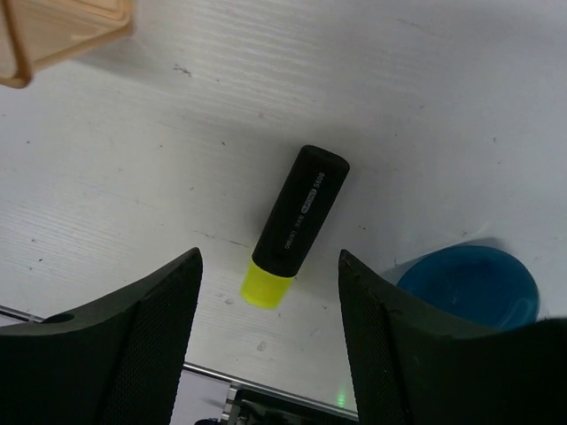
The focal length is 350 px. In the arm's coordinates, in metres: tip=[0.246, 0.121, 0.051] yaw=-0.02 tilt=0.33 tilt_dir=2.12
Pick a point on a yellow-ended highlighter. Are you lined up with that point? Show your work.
Yellow-ended highlighter: at (317, 174)
Spot straight below the gripper: (282, 217)
Gap right in the picture ≈ 0.016 m
Gap up in the picture ≈ 0.024 m
Picture right, in the arm's axes = (cos(yaw), sin(yaw)) = (cos(-0.02), sin(-0.02)) = (1.000, -0.020)
Picture up, in the arm's axes = (-sin(yaw), cos(yaw)) = (0.020, 1.000)
Move = gap right × picture right + gap up × picture up = 0.016 × (1.000, -0.020) + 0.024 × (0.020, 1.000) = (0.016, 0.024) m
New position = tip + move = (0.246, 0.121) + (0.016, 0.024) = (0.262, 0.145) m
Distance to move = √(0.016² + 0.024²) = 0.029 m
Lined up (within 0.02 m)? 0.029 ≥ 0.02, so no
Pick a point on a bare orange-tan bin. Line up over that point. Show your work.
Bare orange-tan bin: at (44, 33)
Spot straight below the gripper: (282, 217)
Gap right in the picture ≈ -0.107 m
Gap up in the picture ≈ 0.079 m
Picture right, in the arm's axes = (cos(yaw), sin(yaw)) = (cos(-0.02), sin(-0.02)) = (1.000, -0.020)
Picture up, in the arm's axes = (-sin(yaw), cos(yaw)) = (0.020, 1.000)
Move = gap right × picture right + gap up × picture up = -0.107 × (1.000, -0.020) + 0.079 × (0.020, 1.000) = (-0.105, 0.081) m
New position = tip + move = (0.246, 0.121) + (-0.105, 0.081) = (0.141, 0.202) m
Distance to move = √((-0.105)² + 0.081²) = 0.133 m
Lined up already (within 0.02 m)? 0.133 ≥ 0.02, so no
